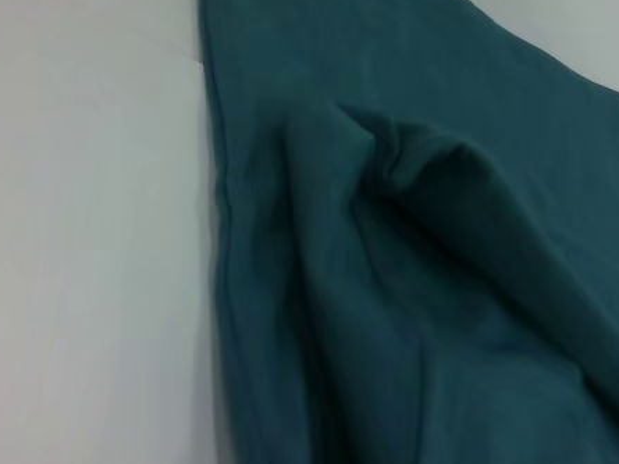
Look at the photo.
<question>the point at x=170, y=348 or the point at x=263, y=224 nearer to camera
Tell me briefly.</question>
<answer>The point at x=170, y=348 is closer to the camera.</answer>
<question>What distance separates the point at x=18, y=300 from the camera? Tell me briefly.</question>
<answer>The depth is 20.0 cm.</answer>
<question>Could you estimate how far the point at x=359, y=150 is from the camera? Tell me briefly.</question>
<answer>Roughly 29.5 cm.</answer>
